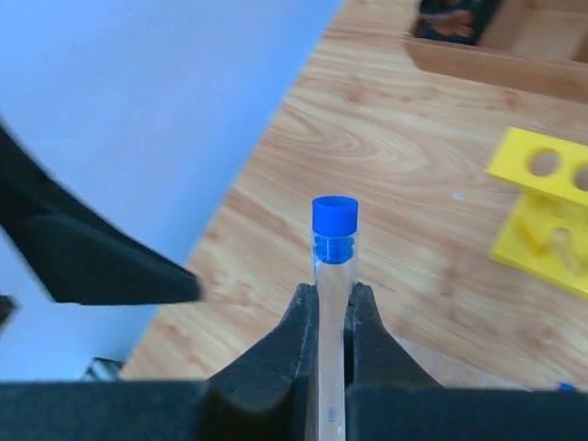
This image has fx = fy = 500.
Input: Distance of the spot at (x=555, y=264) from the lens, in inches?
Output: about 14.0 in
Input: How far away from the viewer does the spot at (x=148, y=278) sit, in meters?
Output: about 0.234 m
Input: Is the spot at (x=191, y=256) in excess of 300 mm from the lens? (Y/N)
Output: Y
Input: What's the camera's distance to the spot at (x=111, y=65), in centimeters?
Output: about 55.1 cm
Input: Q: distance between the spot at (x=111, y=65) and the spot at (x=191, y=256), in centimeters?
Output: about 23.2 cm
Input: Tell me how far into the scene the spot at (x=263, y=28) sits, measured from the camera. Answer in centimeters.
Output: about 64.5 cm
